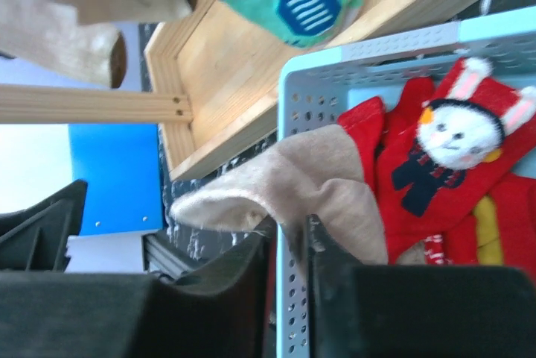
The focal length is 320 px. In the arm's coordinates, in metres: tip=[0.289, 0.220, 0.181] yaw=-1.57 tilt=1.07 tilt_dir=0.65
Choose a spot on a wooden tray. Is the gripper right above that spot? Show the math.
Wooden tray: pixel (217, 59)
Where the gripper would land: (407, 197)
Error right in the image ≈ -0.334 m
Error up in the image ≈ 0.167 m
Image right, in the arm's axes = (cos(yaw), sin(yaw)) = (cos(-1.57), sin(-1.57)) = (0.001, -1.000)
Image up, in the arm's axes = (-sin(yaw), cos(yaw)) = (1.000, 0.001)
Move = error right × image right + error up × image up = -0.334 × (0.001, -1.000) + 0.167 × (1.000, 0.001) = (0.167, 0.334) m
Target = tip + move = (0.289, 0.220) + (0.167, 0.334) = (0.456, 0.554) m
Length of the move = √(0.167² + 0.334²) = 0.373 m
Lined up (within 0.02 m)? 0.373 ≥ 0.02, so no
